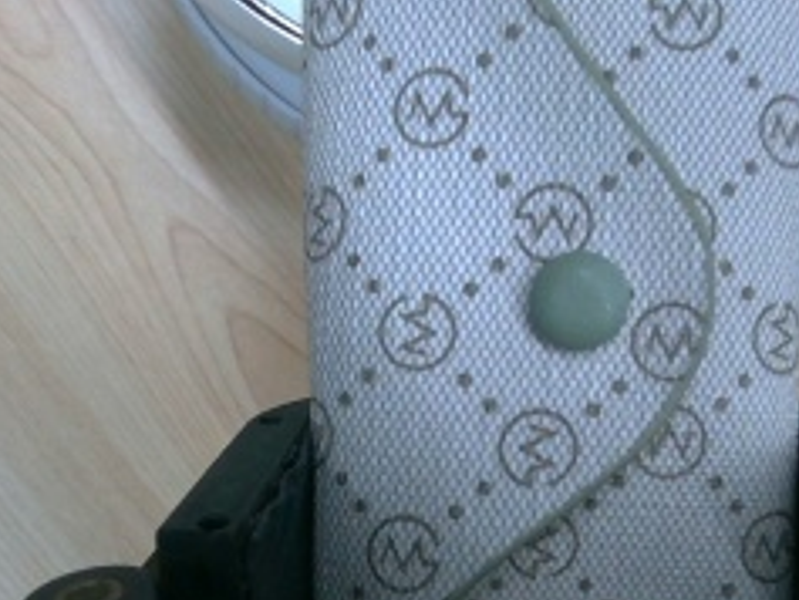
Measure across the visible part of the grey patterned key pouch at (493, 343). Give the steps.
Physical size ≈ 5.3 cm
Endpoints: (315, 343), (797, 343)
Size in the image = 797 - 315 = 482 px
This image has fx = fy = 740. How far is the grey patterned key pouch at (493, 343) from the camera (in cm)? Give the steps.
Distance from the camera = focal length · physical size / size in the image = 740 · 5.3 / 482 = 8.1 cm
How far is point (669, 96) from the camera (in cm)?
7.6
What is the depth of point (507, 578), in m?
0.083
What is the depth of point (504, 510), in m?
0.081
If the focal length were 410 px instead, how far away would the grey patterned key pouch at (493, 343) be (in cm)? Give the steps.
Distance from the camera = focal length · physical size / size in the image = 410 · 5.3 / 482 = 4.5 cm
